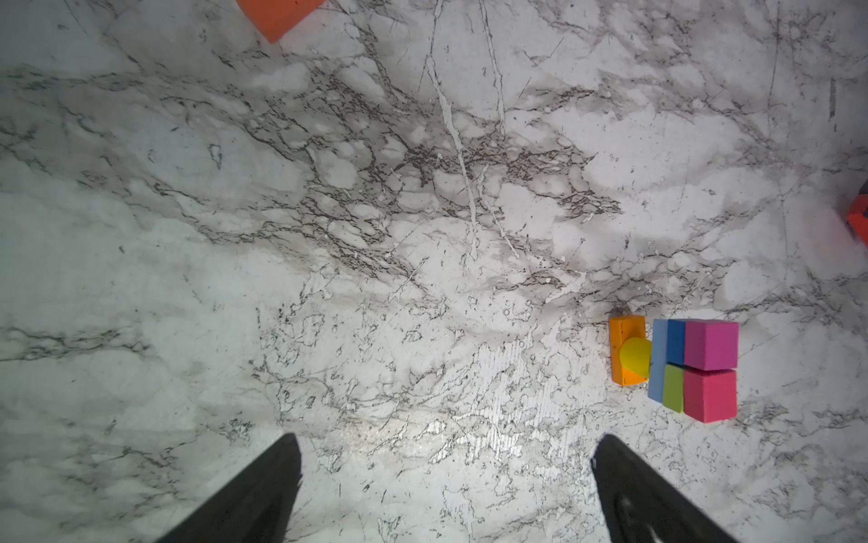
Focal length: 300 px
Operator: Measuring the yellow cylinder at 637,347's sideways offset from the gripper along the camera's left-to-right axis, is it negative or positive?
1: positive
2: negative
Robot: 1
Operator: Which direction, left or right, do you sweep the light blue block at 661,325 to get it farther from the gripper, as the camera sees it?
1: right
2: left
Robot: 1
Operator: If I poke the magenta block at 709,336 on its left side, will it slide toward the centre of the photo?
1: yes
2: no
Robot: 2
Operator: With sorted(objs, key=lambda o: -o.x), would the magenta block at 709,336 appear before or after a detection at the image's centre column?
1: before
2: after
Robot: 1
